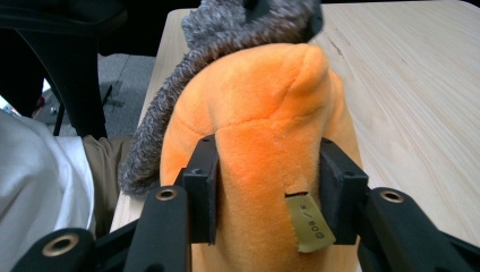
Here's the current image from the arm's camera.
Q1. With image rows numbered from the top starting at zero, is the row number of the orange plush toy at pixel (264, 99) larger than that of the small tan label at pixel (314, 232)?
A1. no

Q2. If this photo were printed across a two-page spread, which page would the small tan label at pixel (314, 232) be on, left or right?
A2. right

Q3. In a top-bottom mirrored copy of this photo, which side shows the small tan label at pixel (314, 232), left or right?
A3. right

